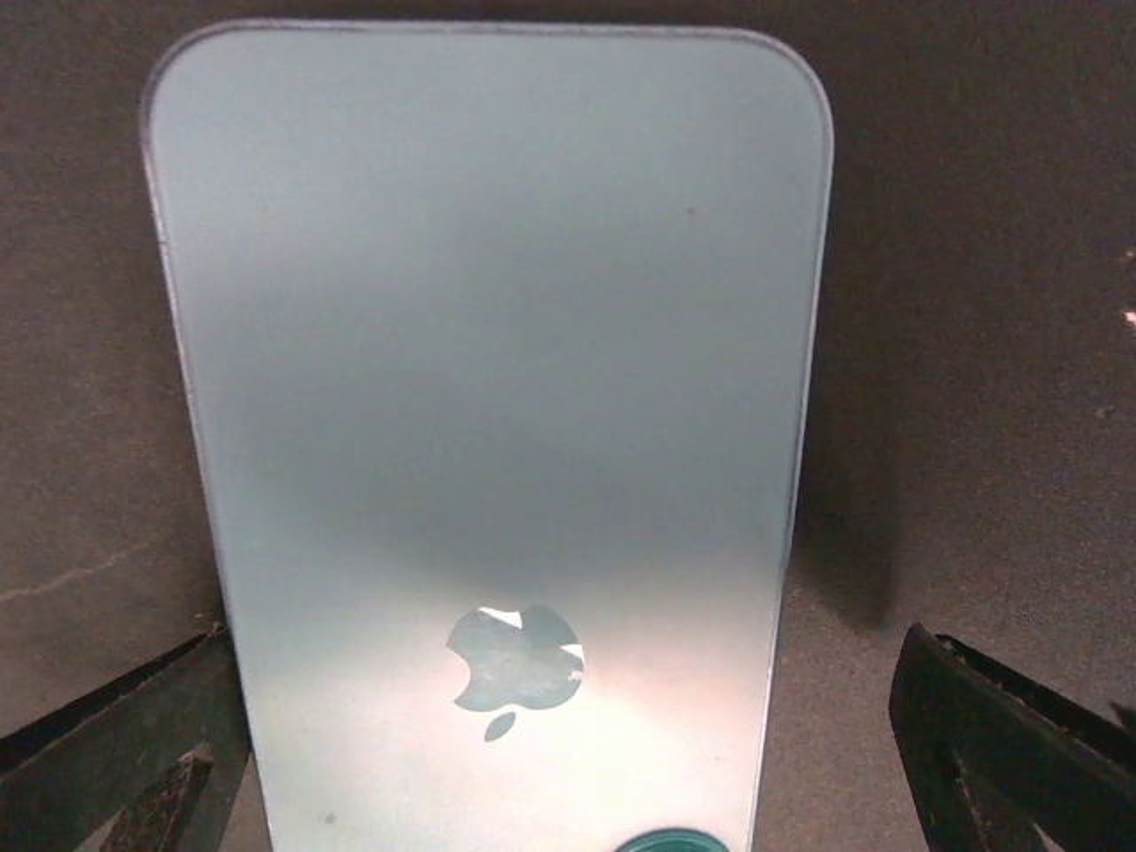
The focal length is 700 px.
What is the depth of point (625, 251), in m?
0.08
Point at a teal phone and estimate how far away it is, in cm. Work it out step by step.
Position in the image: (499, 446)
Endpoints: (194, 436), (803, 436)
Apparent size = 803 − 194 = 609 px
Physical size ≈ 7.1 cm
Depth = focal length × physical size / apparent size = 700 × 7.1 / 609 = 8.2 cm
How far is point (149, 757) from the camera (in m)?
0.07
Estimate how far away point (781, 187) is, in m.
0.07
